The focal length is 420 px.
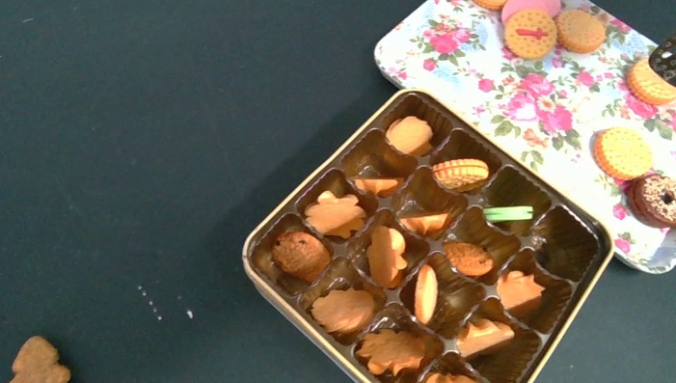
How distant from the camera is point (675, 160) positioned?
35.9 centimetres

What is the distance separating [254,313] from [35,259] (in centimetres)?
16.2

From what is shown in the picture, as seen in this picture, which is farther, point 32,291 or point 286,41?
point 286,41

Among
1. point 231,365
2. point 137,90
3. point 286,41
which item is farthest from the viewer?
point 286,41

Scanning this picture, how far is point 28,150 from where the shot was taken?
0.33 m

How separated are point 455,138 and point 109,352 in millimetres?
279

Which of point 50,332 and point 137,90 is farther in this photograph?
point 137,90

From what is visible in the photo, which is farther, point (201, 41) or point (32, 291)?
point (201, 41)

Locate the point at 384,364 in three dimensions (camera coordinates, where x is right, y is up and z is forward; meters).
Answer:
(0.027, -0.103, 0.245)

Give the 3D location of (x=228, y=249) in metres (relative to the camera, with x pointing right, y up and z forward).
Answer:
(-0.081, -0.043, 0.307)

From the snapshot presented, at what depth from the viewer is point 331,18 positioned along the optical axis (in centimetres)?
40.0

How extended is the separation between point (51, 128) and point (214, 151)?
5.23 inches

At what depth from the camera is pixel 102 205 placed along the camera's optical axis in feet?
1.03

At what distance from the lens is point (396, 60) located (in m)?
0.38

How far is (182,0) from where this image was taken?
1.308 feet

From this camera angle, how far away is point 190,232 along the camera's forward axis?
310 millimetres

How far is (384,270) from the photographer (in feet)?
0.88

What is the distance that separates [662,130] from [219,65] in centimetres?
39.7

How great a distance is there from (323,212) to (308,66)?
0.16 metres

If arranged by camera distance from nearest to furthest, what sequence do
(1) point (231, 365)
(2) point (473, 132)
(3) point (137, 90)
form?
(1) point (231, 365), (2) point (473, 132), (3) point (137, 90)

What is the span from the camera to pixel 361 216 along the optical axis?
284mm

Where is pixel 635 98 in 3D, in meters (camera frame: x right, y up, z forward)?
(0.274, 0.085, 0.383)

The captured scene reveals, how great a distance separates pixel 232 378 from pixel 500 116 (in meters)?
0.30
